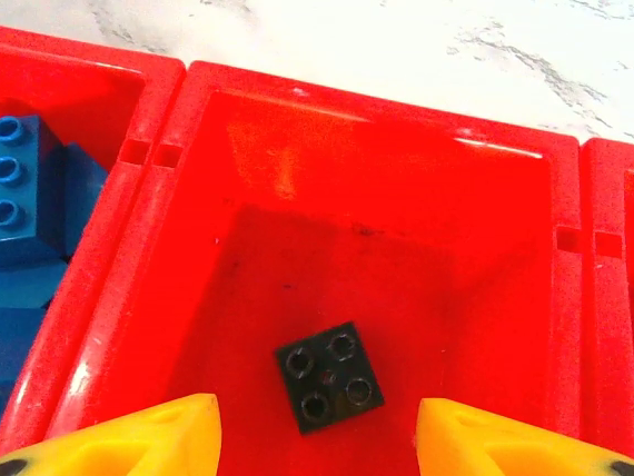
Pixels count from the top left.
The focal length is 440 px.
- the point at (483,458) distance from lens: 6 centimeters.
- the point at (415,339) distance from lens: 18 centimeters.
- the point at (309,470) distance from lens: 16 centimeters.
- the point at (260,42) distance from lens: 24 centimeters.
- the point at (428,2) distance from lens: 25 centimeters.
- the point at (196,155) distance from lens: 13 centimeters.
